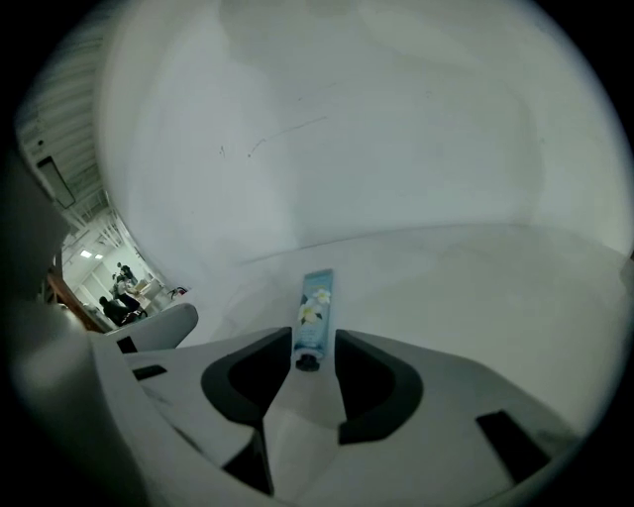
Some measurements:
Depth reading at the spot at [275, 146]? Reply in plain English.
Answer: From where the picture was taken, the spot at [275, 146] is about 18.0cm away.
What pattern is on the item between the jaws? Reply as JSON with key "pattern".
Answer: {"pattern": "flowers"}
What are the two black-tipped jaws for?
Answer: Gripping objects
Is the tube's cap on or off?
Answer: On
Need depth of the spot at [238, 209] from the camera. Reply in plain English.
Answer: The spot at [238, 209] lies at roughly 27.6cm from the camera.
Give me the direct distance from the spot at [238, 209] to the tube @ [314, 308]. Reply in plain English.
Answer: The distance separating the spot at [238, 209] and the tube @ [314, 308] is roughly 25.6cm.
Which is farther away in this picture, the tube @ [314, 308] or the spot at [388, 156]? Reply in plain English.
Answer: Of the tube @ [314, 308] and the spot at [388, 156], the one farther from the camera is the spot at [388, 156].
